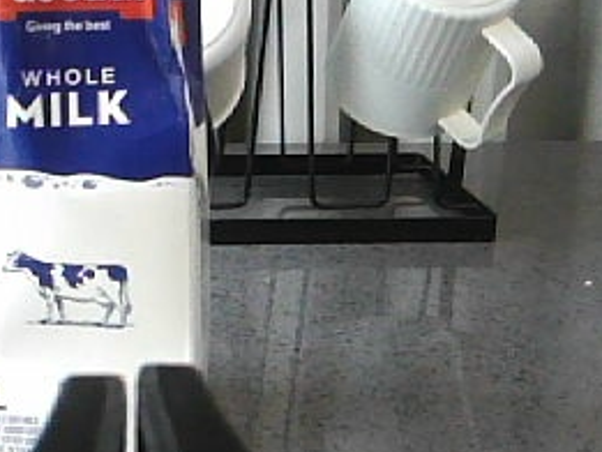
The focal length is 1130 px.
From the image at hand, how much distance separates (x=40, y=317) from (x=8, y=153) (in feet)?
0.181

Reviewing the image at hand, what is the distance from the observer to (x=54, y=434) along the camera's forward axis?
0.099m

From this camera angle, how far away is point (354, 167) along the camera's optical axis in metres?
0.727

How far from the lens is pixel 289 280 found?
55.7 cm

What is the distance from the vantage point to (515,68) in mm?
557

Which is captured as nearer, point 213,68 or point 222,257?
point 213,68

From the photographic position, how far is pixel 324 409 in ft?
1.426

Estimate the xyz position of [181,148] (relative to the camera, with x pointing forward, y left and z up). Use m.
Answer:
(0.331, 0.035, 0.023)

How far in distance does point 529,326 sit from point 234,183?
221 millimetres

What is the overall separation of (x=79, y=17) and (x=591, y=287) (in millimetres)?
338

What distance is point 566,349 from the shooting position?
0.503 metres

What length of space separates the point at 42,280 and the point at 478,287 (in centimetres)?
27.9

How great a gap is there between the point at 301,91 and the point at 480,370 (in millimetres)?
321

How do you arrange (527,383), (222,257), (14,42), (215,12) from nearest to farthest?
1. (14,42)
2. (527,383)
3. (215,12)
4. (222,257)

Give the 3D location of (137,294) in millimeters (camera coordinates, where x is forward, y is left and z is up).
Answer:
(343, 50, -21)

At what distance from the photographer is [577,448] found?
0.424 m

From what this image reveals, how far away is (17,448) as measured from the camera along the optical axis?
0.363 m

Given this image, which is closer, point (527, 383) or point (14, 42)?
point (14, 42)

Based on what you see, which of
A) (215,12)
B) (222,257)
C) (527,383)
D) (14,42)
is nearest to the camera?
(14,42)

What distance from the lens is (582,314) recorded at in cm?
54.0

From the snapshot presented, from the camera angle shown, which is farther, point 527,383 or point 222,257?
point 222,257

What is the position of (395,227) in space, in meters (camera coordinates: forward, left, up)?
(0.618, -0.050, 0.000)

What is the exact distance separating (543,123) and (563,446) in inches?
19.14
